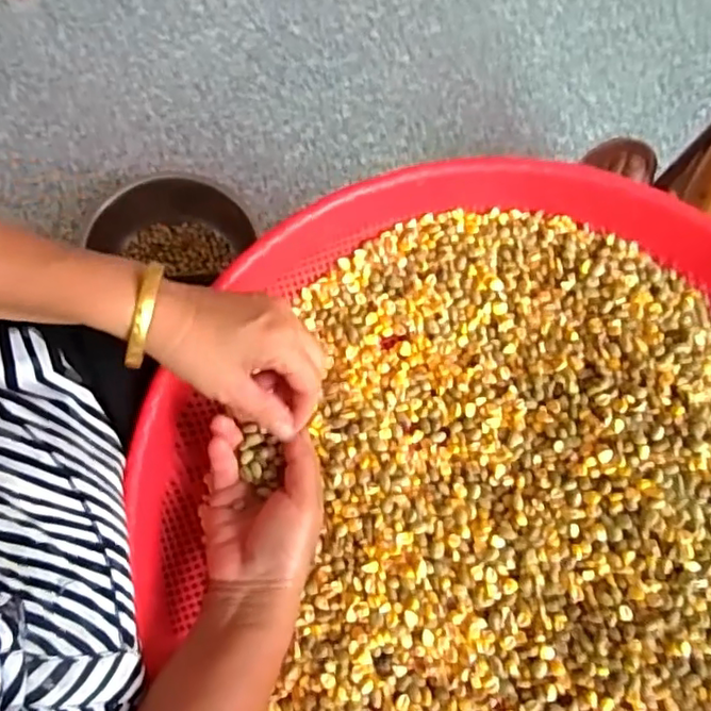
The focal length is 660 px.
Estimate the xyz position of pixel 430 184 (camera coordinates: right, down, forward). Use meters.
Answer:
(0.049, -0.119, 0.478)

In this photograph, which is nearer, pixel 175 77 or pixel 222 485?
pixel 222 485

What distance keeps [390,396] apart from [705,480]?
0.203 m

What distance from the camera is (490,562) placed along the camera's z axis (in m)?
0.429

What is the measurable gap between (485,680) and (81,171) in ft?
2.594

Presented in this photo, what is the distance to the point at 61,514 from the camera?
0.322 m

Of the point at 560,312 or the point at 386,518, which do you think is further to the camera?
the point at 560,312

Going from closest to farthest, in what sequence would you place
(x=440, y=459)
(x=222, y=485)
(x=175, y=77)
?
(x=222, y=485) < (x=440, y=459) < (x=175, y=77)

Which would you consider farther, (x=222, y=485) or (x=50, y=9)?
(x=50, y=9)

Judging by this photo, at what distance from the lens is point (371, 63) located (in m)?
0.988

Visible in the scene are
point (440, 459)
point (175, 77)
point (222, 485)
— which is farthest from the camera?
point (175, 77)

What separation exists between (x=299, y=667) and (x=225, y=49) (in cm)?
86.3

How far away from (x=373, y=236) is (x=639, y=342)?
19.9 cm

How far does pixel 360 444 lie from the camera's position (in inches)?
17.89

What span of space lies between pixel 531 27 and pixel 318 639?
95.3 centimetres

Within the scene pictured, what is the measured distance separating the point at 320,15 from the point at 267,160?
257 millimetres

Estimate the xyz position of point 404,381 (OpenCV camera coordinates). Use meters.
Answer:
(0.032, 0.020, 0.475)

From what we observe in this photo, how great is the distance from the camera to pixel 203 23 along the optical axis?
38.32 inches

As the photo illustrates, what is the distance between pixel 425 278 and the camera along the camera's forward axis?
494 millimetres

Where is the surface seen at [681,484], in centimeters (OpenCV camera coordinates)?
(20.0, 8.2, 42.8)

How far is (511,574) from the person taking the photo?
43.0 centimetres

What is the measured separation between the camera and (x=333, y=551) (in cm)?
43.1

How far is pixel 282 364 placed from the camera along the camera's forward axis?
0.373 meters
